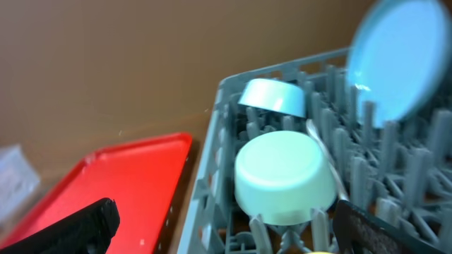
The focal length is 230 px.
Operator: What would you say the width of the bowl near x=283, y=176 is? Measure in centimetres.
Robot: 10.2
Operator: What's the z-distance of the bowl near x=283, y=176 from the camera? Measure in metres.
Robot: 0.223
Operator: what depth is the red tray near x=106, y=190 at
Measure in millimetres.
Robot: 446
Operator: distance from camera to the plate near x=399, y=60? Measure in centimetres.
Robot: 31.7
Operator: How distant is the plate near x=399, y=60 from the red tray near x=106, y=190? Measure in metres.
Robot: 0.539
